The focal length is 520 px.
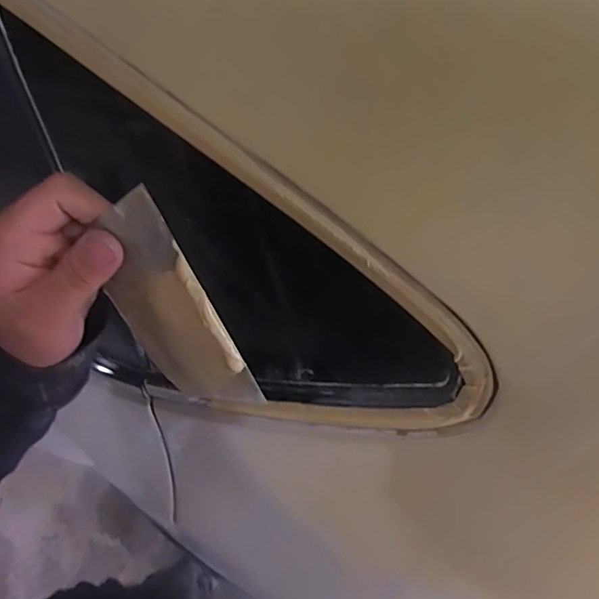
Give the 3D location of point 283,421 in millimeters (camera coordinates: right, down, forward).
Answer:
(-10, 80, 338)

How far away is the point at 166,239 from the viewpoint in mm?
245

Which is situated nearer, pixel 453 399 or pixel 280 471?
pixel 453 399

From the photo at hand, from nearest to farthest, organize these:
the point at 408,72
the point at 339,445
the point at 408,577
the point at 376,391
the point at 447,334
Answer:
the point at 408,72
the point at 447,334
the point at 376,391
the point at 339,445
the point at 408,577

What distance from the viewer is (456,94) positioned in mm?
204

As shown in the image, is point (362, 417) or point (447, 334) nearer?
point (447, 334)

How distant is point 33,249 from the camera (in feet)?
0.857

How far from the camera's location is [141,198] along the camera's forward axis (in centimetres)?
23.5

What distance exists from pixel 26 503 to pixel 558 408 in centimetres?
162.9

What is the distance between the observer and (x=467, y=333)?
0.769 ft

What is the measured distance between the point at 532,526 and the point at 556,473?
0.132ft

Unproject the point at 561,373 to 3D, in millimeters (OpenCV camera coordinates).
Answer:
(114, 32, 225)

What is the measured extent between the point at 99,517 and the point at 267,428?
1.379 m

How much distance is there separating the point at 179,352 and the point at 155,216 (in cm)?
10.5

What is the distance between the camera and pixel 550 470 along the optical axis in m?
0.251

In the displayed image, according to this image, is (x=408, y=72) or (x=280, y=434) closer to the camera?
(x=408, y=72)

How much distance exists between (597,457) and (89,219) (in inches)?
10.52

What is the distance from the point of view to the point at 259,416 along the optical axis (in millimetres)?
347

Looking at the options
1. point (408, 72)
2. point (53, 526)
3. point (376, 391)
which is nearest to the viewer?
point (408, 72)

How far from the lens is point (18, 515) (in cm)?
147.8

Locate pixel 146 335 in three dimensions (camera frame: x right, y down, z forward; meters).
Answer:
(-0.094, 0.022, 0.317)

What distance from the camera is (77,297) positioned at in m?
0.271

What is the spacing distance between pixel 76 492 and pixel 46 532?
13.7 centimetres
